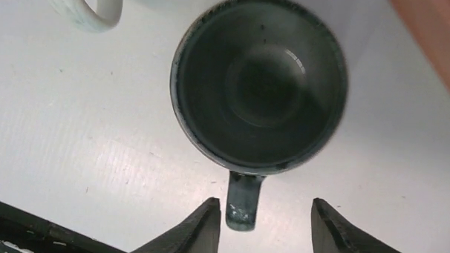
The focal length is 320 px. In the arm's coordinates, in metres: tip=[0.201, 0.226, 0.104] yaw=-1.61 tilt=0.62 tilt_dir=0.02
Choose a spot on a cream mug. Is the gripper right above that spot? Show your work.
Cream mug: at (97, 21)
Where the gripper would land: (272, 155)
Offset right in the image ≈ -0.089 m
Offset up in the image ≈ 0.085 m
Image right, in the arm's axes = (cos(yaw), sin(yaw)) = (cos(-1.61), sin(-1.61)) = (-0.039, -0.999)
Image up, in the arm's axes = (-sin(yaw), cos(yaw)) = (0.999, -0.039)
Move = offset right × image right + offset up × image up = -0.089 × (-0.039, -0.999) + 0.085 × (0.999, -0.039) = (0.088, 0.086) m
New position = tip + move = (0.201, 0.226) + (0.088, 0.086) = (0.289, 0.312) m
Distance to move = √(0.088² + 0.086²) = 0.123 m
Lined up (within 0.02 m)? 0.123 ≥ 0.02, so no
